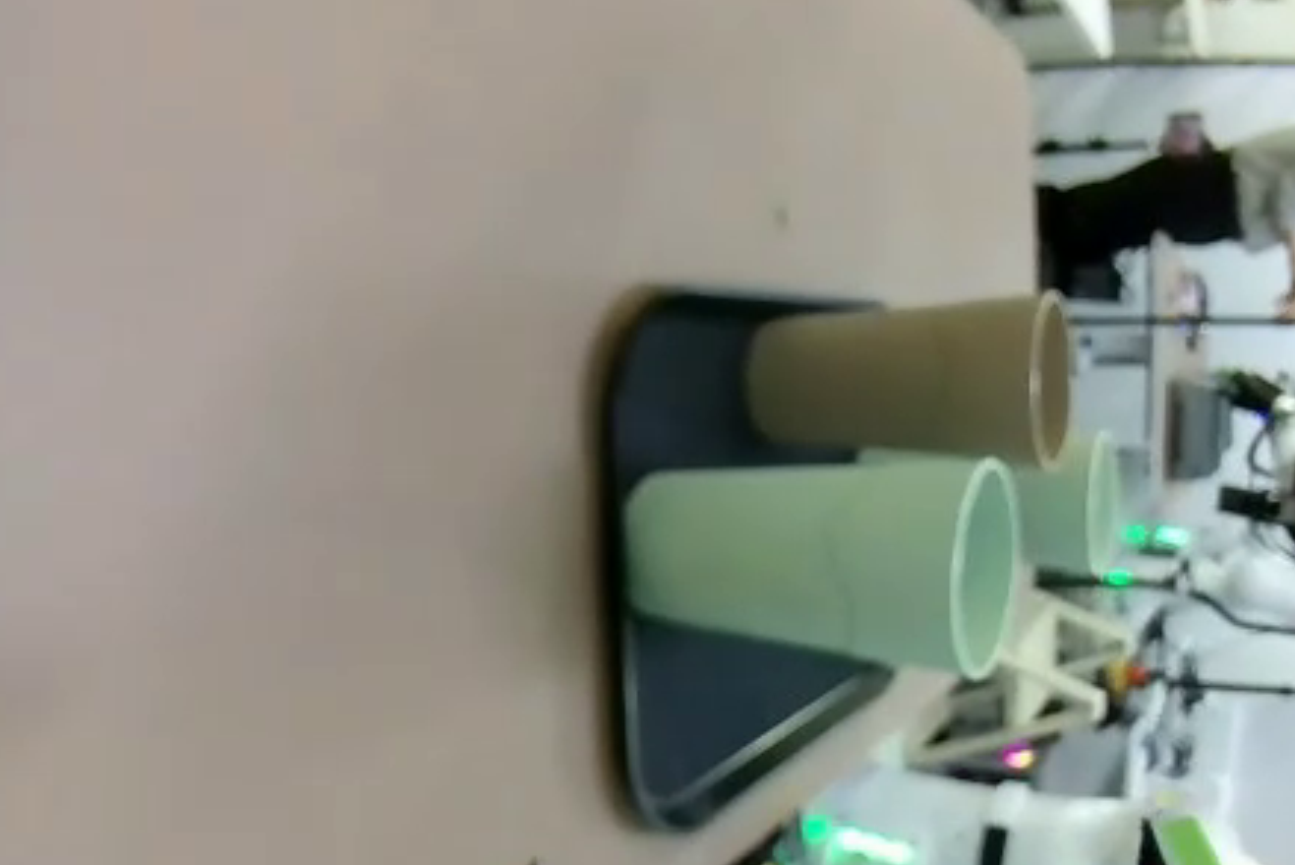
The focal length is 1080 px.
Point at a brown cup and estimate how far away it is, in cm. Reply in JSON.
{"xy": [969, 379], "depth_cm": 48.7}
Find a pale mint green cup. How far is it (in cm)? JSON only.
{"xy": [856, 559], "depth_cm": 40.6}
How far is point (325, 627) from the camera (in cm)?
33.1
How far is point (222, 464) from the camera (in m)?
0.293
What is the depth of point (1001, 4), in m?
3.643
